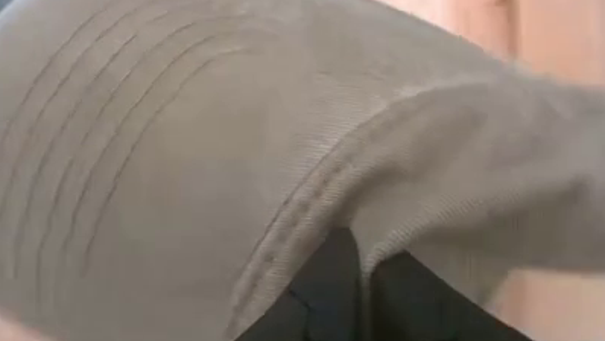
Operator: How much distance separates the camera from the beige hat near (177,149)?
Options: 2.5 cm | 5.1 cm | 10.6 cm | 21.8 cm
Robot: 10.6 cm
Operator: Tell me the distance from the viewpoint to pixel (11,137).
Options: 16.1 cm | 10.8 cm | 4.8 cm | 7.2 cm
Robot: 10.8 cm
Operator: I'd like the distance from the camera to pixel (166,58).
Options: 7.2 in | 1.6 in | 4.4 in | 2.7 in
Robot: 4.4 in
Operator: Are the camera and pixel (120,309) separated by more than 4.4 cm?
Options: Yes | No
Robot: Yes
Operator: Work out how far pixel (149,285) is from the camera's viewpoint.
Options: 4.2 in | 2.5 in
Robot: 4.2 in
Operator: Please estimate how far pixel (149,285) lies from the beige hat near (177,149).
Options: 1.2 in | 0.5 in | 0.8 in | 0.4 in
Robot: 1.2 in
